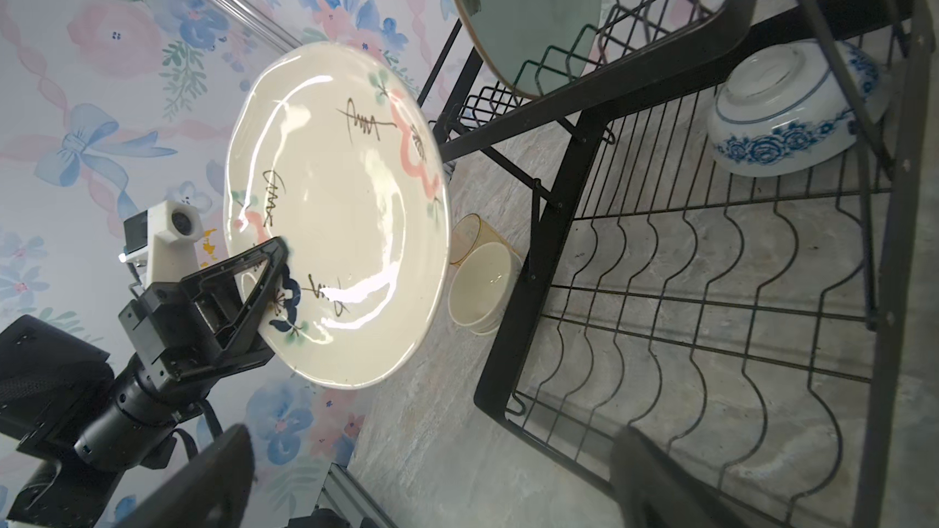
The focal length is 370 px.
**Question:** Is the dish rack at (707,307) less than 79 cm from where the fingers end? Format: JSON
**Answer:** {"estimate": true}

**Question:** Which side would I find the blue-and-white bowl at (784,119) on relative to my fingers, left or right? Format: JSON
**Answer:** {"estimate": "right"}

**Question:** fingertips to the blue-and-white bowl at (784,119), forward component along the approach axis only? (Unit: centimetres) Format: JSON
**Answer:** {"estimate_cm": 23}

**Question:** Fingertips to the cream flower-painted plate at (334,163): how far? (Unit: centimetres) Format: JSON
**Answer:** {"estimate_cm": 18}

